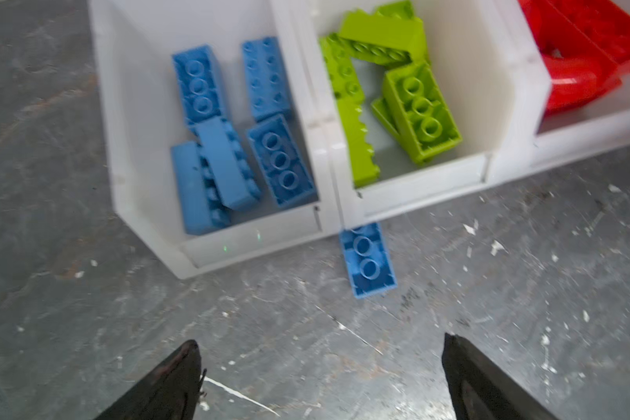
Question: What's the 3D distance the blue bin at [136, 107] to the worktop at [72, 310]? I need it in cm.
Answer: 16.8 centimeters

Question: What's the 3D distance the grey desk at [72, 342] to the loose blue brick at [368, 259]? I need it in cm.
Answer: 24.3 centimeters

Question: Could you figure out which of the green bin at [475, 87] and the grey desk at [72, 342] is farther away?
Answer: The grey desk

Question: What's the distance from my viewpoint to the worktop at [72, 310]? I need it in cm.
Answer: 21.4 centimeters

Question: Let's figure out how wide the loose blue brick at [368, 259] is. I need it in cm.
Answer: 3.1 centimeters

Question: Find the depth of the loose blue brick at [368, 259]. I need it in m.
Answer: 0.190 meters

